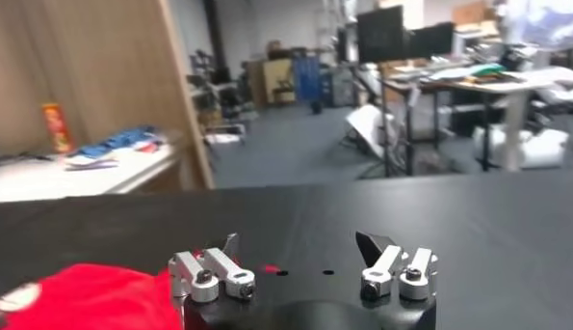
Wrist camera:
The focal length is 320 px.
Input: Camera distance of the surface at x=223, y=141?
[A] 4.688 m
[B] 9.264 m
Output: A
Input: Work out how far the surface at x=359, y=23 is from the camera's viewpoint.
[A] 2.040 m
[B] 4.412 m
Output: A
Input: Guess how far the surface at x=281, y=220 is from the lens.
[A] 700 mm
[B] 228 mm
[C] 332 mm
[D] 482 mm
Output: D
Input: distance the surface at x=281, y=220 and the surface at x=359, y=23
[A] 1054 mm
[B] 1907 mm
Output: B
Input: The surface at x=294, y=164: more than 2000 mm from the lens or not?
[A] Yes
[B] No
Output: A
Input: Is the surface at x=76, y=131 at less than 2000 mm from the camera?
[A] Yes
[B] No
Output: A
